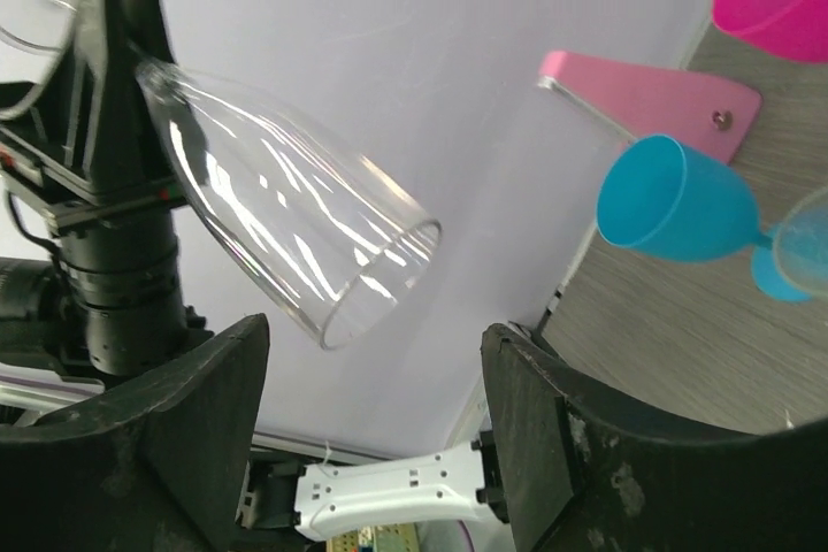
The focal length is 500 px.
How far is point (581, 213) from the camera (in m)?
0.72
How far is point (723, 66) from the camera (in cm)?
52.2
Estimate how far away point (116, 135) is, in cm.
20.1
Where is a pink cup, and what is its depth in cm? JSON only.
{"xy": [811, 31], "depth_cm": 29.1}
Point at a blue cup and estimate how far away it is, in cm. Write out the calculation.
Position in the image: (689, 192)
Endpoints: (670, 259), (698, 152)
Apparent size = √((698 - 670)² + (259 - 152)²) = 111 px
Actual size ≈ 7.3 cm
Distance from the camera = focal length × actual size / apparent size = 500 × 7.3 / 111 = 32.9 cm
